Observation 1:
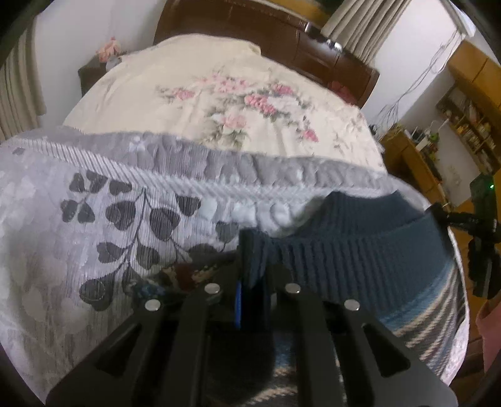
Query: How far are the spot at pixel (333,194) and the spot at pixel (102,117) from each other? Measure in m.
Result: 0.581 m
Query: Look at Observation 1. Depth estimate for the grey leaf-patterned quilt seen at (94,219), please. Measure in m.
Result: 0.112 m
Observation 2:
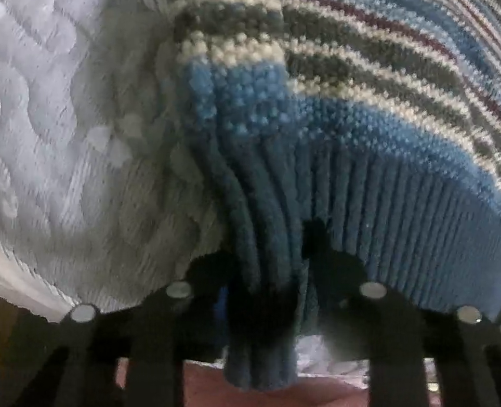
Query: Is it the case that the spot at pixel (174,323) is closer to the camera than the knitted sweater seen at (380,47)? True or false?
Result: true
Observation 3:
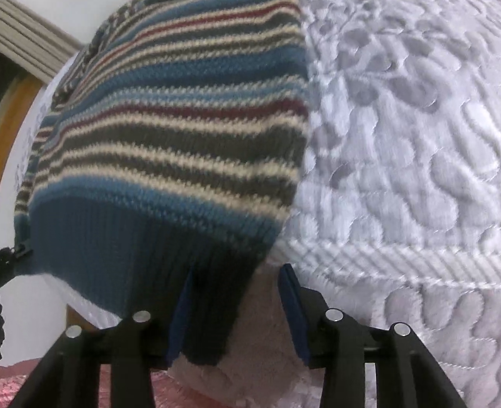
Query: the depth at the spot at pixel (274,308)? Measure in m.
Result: 0.109 m
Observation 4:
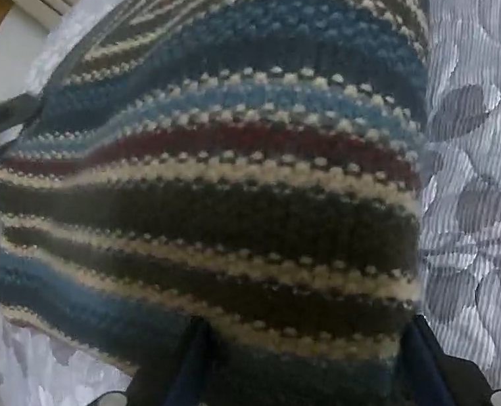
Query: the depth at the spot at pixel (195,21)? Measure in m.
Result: 0.146 m
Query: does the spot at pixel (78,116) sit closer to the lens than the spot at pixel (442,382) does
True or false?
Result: false
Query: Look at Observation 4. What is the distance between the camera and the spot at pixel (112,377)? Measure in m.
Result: 0.223 m
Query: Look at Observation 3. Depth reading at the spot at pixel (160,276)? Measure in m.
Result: 0.123 m
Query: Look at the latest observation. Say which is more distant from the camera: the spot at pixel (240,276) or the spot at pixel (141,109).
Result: the spot at pixel (141,109)
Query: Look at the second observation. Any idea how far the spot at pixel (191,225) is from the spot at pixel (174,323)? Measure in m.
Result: 0.056 m
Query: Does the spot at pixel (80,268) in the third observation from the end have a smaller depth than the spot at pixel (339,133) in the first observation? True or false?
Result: true
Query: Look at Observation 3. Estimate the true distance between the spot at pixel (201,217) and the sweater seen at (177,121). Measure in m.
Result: 0.066 m
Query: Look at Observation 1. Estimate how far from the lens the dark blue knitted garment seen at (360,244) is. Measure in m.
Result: 0.145 m
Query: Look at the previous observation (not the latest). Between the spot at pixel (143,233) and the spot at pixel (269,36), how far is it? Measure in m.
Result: 0.155 m
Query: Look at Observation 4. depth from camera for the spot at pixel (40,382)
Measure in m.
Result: 0.255 m
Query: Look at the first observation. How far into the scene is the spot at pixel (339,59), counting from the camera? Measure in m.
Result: 1.067 m
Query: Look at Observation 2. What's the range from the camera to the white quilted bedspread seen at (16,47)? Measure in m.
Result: 0.086 m
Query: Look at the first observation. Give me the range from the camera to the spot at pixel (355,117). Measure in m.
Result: 1.152 m
